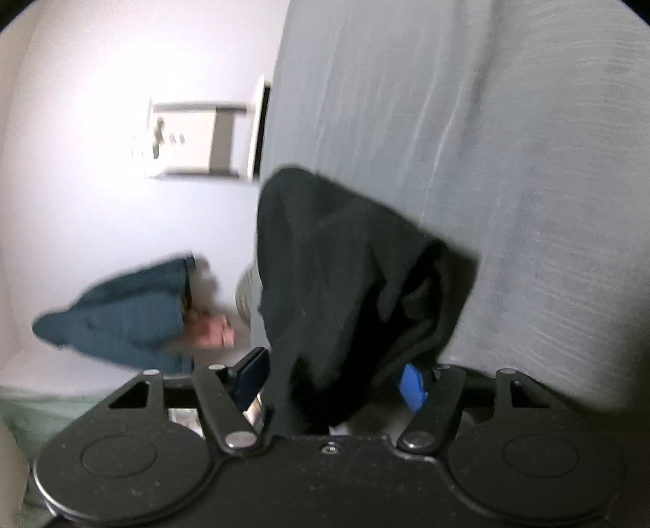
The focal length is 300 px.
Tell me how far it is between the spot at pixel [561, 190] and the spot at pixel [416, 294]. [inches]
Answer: 2.6
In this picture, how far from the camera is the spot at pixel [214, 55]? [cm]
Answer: 116.2
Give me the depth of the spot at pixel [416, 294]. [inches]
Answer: 4.4
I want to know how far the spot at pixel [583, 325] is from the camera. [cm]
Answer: 6.1
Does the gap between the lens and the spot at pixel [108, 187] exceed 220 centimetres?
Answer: nope
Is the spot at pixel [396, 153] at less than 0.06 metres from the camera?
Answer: nope
